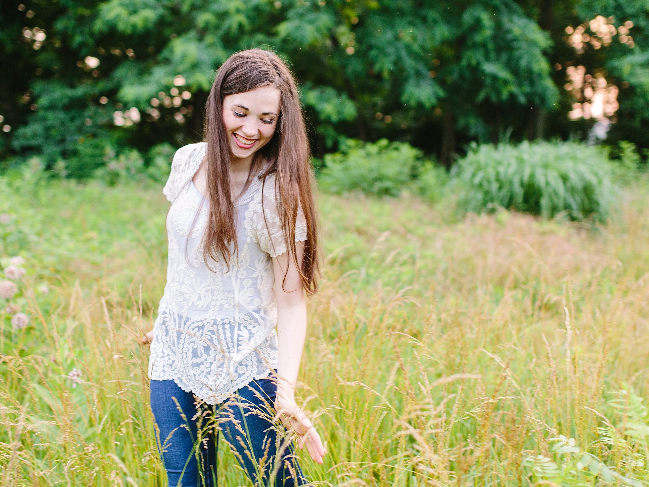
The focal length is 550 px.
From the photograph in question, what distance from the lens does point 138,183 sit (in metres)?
9.16

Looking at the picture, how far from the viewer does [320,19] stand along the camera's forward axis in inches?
373

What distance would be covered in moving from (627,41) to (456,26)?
3584 mm

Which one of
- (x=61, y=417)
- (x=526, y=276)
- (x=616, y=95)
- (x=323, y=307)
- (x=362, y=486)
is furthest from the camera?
(x=616, y=95)

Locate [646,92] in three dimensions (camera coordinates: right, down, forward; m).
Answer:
(5.75, -2.69, 9.67)

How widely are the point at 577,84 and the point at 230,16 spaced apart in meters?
8.55

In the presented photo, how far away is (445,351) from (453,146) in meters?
10.7

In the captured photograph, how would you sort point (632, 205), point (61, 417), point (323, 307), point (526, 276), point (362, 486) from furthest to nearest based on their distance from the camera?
point (632, 205)
point (526, 276)
point (323, 307)
point (61, 417)
point (362, 486)

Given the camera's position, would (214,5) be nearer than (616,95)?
Yes

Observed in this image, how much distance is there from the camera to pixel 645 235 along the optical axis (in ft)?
15.1

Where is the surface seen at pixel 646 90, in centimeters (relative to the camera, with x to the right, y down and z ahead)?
(574, -273, 967)

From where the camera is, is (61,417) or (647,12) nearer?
(61,417)

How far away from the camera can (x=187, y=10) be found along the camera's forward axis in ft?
33.4

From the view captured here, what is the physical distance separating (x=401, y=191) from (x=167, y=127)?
24.7ft

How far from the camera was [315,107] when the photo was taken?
1055 centimetres

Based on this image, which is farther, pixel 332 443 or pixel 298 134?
pixel 332 443

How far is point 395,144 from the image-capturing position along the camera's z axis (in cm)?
941

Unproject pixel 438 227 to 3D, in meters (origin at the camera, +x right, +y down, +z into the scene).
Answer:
(1.15, -0.16, 5.57)

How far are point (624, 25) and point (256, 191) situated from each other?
11.5 meters

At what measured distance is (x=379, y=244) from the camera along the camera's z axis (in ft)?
14.5

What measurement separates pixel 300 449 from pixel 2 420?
920 millimetres

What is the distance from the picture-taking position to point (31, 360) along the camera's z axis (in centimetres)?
205

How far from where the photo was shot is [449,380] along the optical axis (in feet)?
4.07
